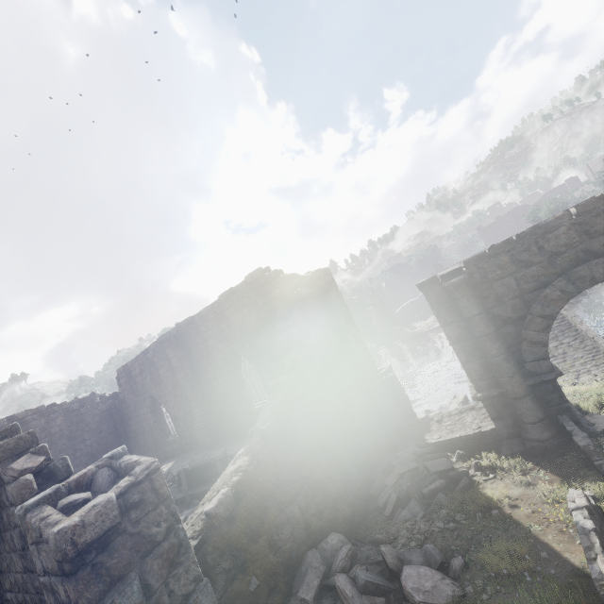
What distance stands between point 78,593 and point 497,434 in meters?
10.2

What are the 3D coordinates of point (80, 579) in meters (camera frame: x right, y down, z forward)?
(-2.63, 3.30, 3.59)

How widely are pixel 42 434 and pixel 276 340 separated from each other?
1905cm

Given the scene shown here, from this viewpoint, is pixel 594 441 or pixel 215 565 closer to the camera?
pixel 215 565

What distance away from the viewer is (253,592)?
17.4ft

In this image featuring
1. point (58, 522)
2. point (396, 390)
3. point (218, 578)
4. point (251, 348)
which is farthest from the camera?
point (251, 348)

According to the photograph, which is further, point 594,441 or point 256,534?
point 594,441

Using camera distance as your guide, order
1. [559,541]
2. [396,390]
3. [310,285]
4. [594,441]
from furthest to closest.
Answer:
[396,390] → [310,285] → [594,441] → [559,541]

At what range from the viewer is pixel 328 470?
27.1 feet

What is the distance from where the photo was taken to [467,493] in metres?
7.42

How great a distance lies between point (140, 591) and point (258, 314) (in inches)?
429

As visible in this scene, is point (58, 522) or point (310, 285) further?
point (310, 285)

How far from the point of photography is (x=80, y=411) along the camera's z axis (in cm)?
2092

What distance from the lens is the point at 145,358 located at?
63.4 ft

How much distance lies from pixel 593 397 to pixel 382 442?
6938mm

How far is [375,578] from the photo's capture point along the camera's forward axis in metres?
5.53

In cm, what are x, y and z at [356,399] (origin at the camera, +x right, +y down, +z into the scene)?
(200, 359, 1111)

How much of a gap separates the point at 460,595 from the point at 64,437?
2359cm

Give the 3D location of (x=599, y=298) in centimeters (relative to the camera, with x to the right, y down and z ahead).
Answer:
(2579, -29, 2616)

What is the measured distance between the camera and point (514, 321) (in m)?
8.48

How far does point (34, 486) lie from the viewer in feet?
17.2

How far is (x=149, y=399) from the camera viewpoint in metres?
19.7

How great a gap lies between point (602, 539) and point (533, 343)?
201 inches
